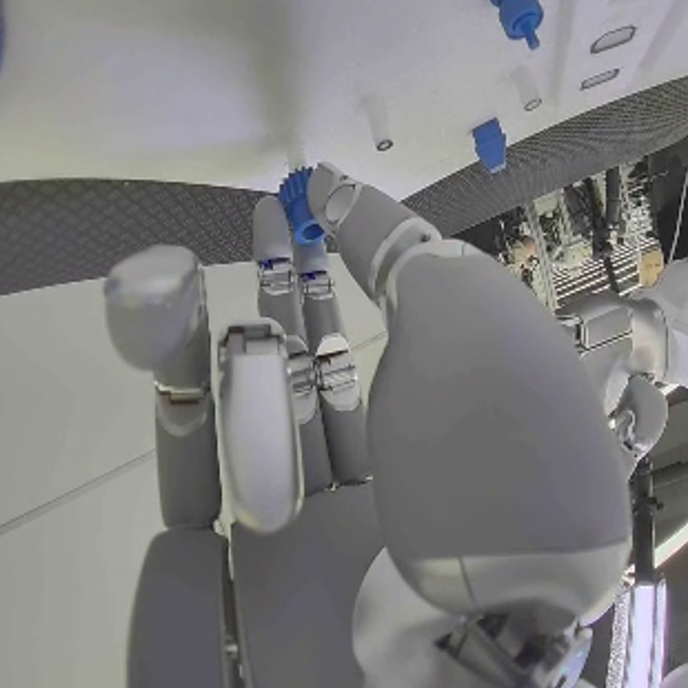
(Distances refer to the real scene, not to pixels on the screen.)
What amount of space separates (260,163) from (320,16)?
0.076 meters

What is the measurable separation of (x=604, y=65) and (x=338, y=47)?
14.7 centimetres

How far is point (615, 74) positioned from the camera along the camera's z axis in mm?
98

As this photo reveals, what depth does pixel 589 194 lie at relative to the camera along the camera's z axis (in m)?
0.541

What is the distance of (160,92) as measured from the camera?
0.072 m

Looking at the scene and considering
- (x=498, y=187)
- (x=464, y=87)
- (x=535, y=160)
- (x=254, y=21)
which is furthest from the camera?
(x=498, y=187)

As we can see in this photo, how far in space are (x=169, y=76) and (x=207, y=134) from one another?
0.107 feet

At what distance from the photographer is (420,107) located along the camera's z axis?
128 mm

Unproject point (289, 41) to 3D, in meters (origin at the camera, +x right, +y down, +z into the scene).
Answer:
(-0.019, -0.072, 0.072)

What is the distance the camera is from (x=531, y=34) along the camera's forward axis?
6.2 centimetres

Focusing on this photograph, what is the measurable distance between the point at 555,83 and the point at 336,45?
0.440ft

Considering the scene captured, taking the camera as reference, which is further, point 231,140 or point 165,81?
point 231,140

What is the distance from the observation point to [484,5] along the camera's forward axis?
69 mm

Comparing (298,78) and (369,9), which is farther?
(298,78)

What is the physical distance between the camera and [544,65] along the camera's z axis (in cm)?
10.2

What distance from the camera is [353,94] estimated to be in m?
0.106

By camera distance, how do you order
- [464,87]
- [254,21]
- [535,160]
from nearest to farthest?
[254,21]
[464,87]
[535,160]

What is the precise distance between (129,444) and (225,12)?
126.0cm

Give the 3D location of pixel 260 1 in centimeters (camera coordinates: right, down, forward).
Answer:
(-2.4, -6.9, 5.6)

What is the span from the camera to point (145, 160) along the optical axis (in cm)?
9.9

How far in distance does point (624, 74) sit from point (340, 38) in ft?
0.588

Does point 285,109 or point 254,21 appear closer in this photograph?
point 254,21

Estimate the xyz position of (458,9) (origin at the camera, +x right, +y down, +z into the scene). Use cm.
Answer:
(3.6, -9.0, 7.1)
